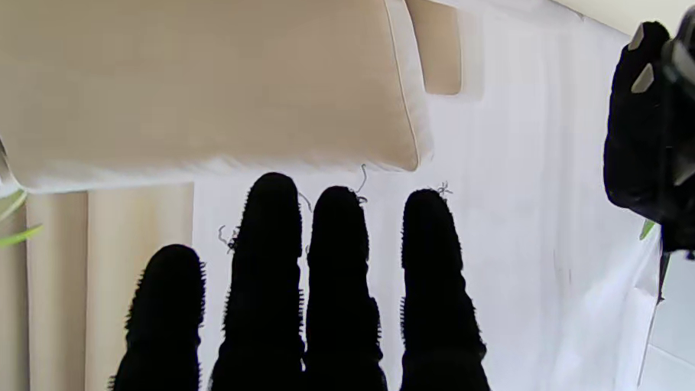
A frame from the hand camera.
is the camera less than 30 cm away from the spot at pixel x=567, y=369
True or false?
=> False.
In this picture, how far from the camera is the spot at pixel x=430, y=63? Answer in a sentence.
=> The image puts the spot at pixel x=430, y=63 at a depth of 50.9 cm.
Any idea how far the spot at pixel x=430, y=63 is from the spot at pixel x=27, y=174? Answer in a sentence.
=> The segment joining the spot at pixel x=430, y=63 and the spot at pixel x=27, y=174 has a length of 41.8 cm.
What's the range from the camera to the spot at pixel x=556, y=229? Answer in a sentence.
=> The camera is separated from the spot at pixel x=556, y=229 by 69.2 cm.
Please compare the spot at pixel x=27, y=174 and the spot at pixel x=544, y=73 and say which is nearer to the camera. Answer in a sentence.
=> Measured from the camera, the closer of the spot at pixel x=27, y=174 and the spot at pixel x=544, y=73 is the spot at pixel x=27, y=174.
How far off is the spot at pixel x=556, y=229 from the spot at pixel x=425, y=63? Answer in a sentence.
=> The distance separating the spot at pixel x=425, y=63 and the spot at pixel x=556, y=229 is roughly 38.6 cm.
How far is the spot at pixel x=544, y=73 to the spot at pixel x=215, y=290? Answer in a sentence.
=> A straight line from the spot at pixel x=544, y=73 to the spot at pixel x=215, y=290 would be 56.6 cm long.
What depth would a depth sensor at the camera report for the spot at pixel x=215, y=290? Answer in a sentence.
=> Relative to the camera, the spot at pixel x=215, y=290 sits at a depth of 42.8 cm.
